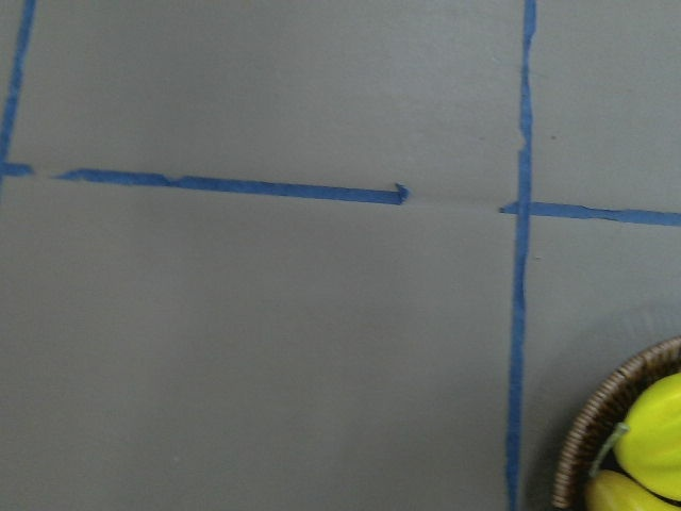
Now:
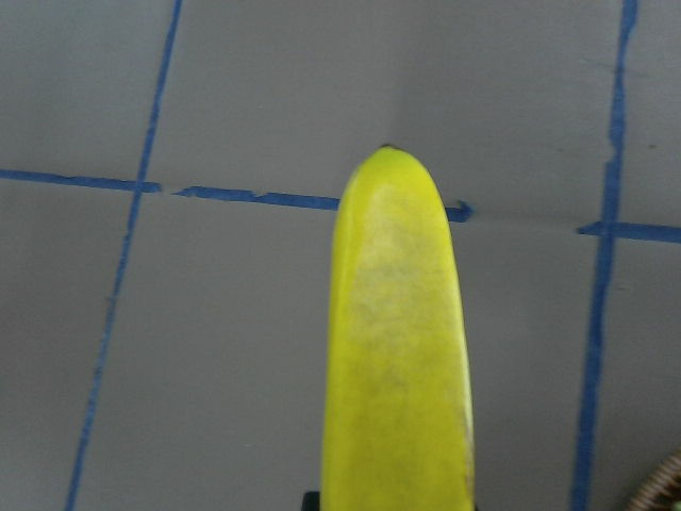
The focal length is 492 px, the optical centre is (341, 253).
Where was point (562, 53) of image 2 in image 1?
[476, 50]
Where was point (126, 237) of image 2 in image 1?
out of view
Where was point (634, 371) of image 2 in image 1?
[552, 328]
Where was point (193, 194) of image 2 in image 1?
[81, 178]
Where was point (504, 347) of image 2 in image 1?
[446, 320]
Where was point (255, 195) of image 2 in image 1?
[168, 179]
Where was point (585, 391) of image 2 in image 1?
[516, 350]
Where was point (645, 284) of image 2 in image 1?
[555, 255]
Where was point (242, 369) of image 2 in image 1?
[169, 375]
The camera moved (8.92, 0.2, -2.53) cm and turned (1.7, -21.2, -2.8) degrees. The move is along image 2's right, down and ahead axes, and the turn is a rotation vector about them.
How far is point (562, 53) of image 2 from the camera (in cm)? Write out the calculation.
Same point in image 1: (476, 50)
Lens distortion: small
With the camera's turn undone = (476, 50) rotated by (-1.7, 21.2, 2.8) degrees = (714, 41)
Shift in x = 714 - 562 = 152 px
Pixels from centre = 714 - 341 = 373 px
Depth = (focal length * move right - pixels from centre * move ahead) / shift = (492 * 8.92 - 373 * (-2.53)) / 152 = (4388.64 - (-943.69)) / 152 = 5332.33 / 152 = 35.1 cm
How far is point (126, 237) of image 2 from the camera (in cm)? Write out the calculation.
Same point in image 1: out of view, so can't triangulate
Depth ~ 46.5 cm
